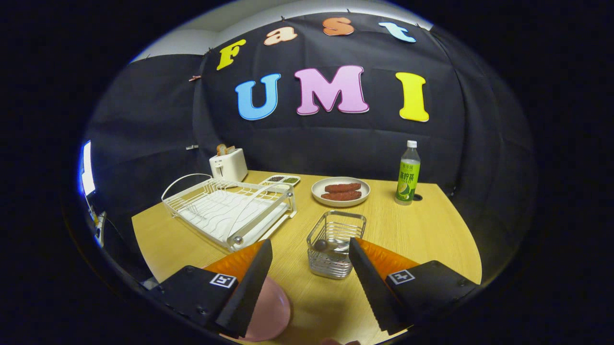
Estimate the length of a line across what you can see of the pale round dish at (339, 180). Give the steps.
Actual size ≈ 19.7 cm
Opposite edges: (312, 192), (369, 192)
Apparent size = 369 - 312 = 57 px
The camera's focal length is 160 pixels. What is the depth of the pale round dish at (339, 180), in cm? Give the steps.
Depth = focal length * actual size / apparent size = 160 * 19.7 / 57 = 55.3 cm
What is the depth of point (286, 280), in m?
0.21
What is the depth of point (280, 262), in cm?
25.8
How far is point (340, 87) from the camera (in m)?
0.59
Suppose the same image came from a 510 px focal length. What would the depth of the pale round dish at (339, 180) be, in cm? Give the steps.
Depth = focal length * actual size / apparent size = 510 * 19.7 / 57 = 176.3 cm
